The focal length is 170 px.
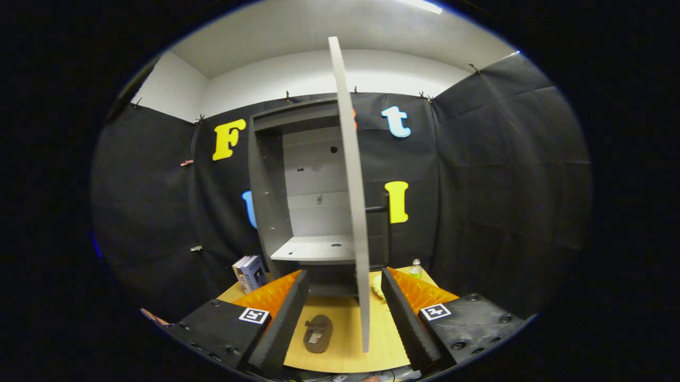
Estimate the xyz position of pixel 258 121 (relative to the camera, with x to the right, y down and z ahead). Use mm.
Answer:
(-316, -321, 527)

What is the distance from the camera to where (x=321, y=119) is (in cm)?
56.3

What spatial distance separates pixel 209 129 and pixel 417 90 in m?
1.617

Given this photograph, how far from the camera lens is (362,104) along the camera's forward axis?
104.1 cm

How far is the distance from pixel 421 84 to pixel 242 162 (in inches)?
59.41

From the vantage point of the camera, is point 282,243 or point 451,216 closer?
point 282,243

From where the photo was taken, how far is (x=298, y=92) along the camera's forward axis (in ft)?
3.311

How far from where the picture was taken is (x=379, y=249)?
44.77 inches

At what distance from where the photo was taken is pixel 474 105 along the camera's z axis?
2.071ft

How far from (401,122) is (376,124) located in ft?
0.598

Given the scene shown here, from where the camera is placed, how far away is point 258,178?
0.555 m

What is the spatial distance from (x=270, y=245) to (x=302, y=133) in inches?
23.72

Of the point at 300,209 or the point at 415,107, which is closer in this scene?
the point at 300,209

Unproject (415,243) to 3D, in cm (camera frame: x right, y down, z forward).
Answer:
(50.1, 37.7, 113.5)

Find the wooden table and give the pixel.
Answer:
(340, 355)

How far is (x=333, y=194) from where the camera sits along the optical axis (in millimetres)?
813

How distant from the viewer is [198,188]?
845 mm

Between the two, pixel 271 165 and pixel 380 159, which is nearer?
pixel 271 165
